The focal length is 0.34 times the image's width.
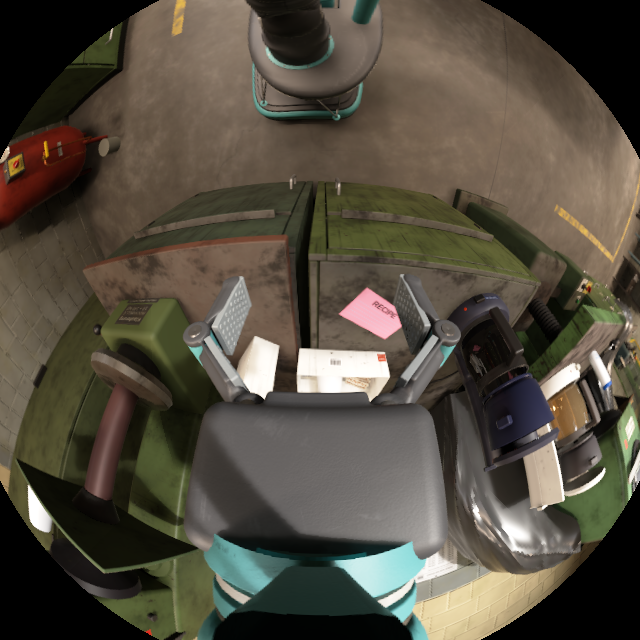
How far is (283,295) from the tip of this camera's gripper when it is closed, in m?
0.246

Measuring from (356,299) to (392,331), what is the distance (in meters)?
0.121

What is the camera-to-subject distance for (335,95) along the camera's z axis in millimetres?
355

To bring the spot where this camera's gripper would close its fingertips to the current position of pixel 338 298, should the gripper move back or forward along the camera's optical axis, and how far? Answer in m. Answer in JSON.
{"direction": "forward", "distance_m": 0.240}

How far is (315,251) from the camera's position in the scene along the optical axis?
1.048ft

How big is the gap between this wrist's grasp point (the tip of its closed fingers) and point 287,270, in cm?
21.6

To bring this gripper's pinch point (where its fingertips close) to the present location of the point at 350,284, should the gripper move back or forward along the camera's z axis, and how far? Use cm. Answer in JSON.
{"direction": "forward", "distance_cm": 21.7}

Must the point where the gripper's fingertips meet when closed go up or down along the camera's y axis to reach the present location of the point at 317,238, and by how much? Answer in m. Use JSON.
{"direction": "up", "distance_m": 0.121}

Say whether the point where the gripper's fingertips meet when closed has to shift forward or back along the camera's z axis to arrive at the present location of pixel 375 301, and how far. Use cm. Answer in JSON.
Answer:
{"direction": "forward", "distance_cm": 24.0}

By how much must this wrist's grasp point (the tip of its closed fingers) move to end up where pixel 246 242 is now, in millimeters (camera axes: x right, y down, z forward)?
(-112, -97, 164)

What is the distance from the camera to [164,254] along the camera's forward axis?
301mm

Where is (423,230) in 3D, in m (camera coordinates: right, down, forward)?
(0.233, -0.201, 0.418)

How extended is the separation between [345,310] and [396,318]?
4.13 inches

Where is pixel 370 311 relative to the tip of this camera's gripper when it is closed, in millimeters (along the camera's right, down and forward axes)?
(93, 4, 257)

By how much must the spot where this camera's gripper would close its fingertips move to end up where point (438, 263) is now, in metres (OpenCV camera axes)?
(0.197, -0.074, 0.180)

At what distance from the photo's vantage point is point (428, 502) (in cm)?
3.4

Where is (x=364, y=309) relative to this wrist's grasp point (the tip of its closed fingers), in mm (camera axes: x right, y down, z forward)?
(81, 1, 254)

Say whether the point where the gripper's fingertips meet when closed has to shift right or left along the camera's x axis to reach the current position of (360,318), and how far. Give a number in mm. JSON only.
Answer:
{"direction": "right", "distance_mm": 76}

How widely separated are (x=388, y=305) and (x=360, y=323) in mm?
67

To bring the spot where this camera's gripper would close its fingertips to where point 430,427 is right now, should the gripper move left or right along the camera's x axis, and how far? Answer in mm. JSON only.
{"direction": "right", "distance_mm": 30}
